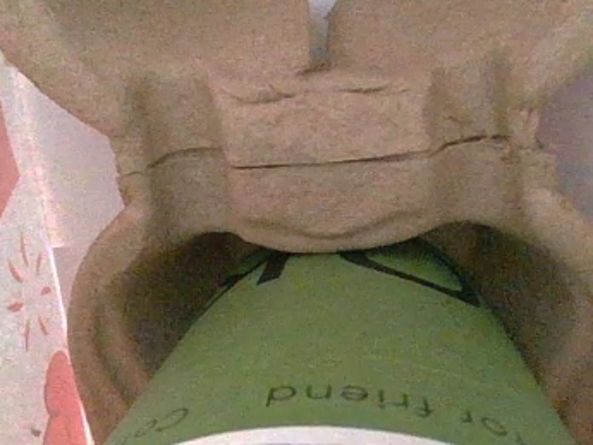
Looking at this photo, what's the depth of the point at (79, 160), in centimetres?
15.9 cm.
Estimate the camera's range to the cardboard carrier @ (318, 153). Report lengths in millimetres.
112 mm.
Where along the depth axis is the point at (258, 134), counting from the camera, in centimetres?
11.2 cm.
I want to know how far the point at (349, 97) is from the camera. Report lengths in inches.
4.3 in.
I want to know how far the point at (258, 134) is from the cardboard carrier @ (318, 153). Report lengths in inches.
0.4 in.
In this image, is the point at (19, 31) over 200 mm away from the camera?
Nope.
